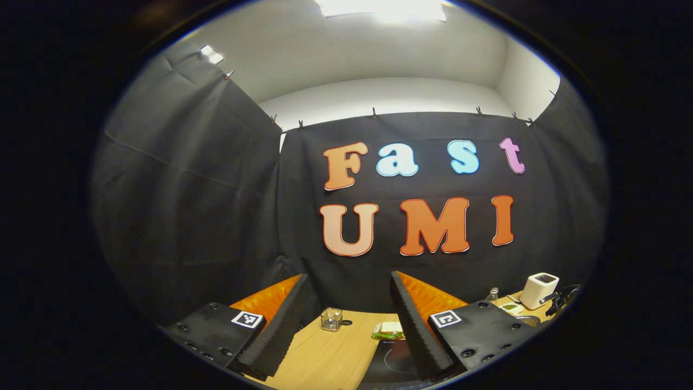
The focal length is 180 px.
Q: How far from the camera would you say the point at <323, 109> is? Answer in cm. Return JSON.
A: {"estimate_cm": 195.5}
Q: How much distance separates the camera from the point at <419, 313>? Answer in cm. Return JSON.
A: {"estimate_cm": 7.4}
Q: Which is at a greater distance from the camera, the point at <368, 296> or the point at <485, 249>? Return JSON.
A: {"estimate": "point at <368, 296>"}
Q: How far into the scene is the point at <267, 151>, counting from the camera? Answer in cm. Return JSON.
A: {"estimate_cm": 94.2}
